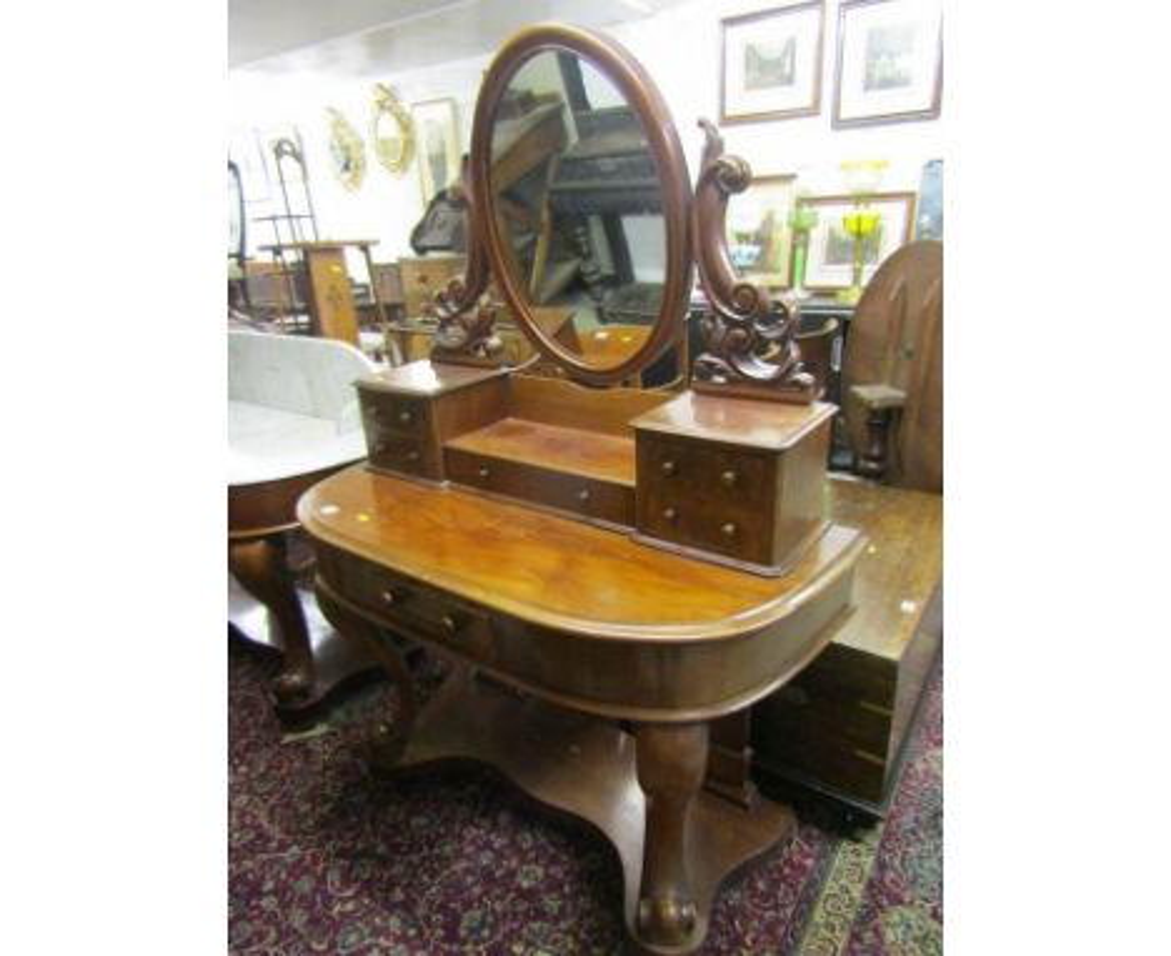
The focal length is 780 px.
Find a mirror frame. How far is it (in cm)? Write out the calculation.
Pixel: (666, 178)
Edge pixels: (554, 23), (626, 379)
Span in pixels = √((626 − 554)² + (379 − 23)²) = 363 px
True span ≈ 68.3 cm
Distance = focal length × true span ÷ span in pixels = 780 × 68.3 ÷ 363 = 146.8 cm
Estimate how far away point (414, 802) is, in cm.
217.5
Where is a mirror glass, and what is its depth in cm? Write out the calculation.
Pixel: (579, 208)
Edge pixels: (546, 51), (611, 366)
Span in pixels = √((611 − 546)² + (366 − 51)²) = 322 px
True span ≈ 68.4 cm
Distance = focal length × true span ÷ span in pixels = 780 × 68.4 ÷ 322 = 165.7 cm
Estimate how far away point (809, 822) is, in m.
2.04
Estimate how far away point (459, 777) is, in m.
2.24
